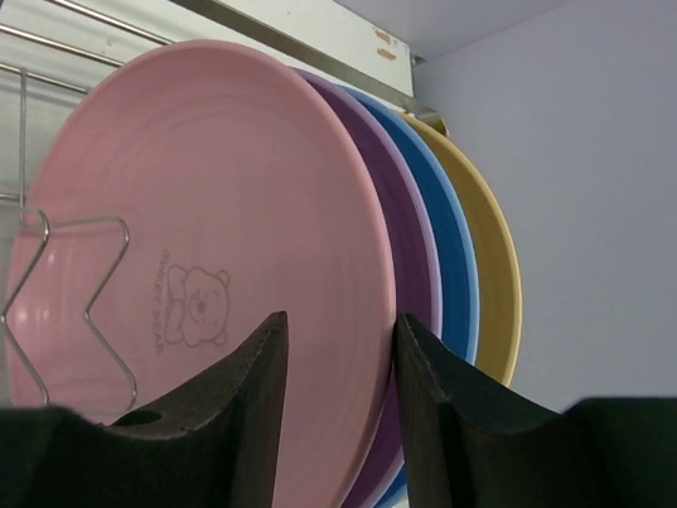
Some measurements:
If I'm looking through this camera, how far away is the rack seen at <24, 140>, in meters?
0.253 meters, roughly.
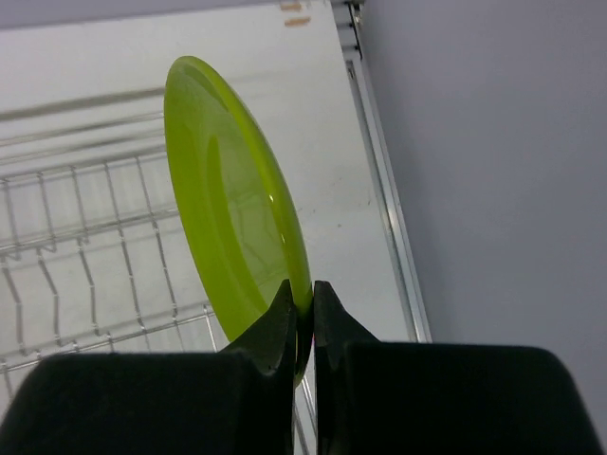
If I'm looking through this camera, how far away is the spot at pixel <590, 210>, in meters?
0.240 meters, roughly.
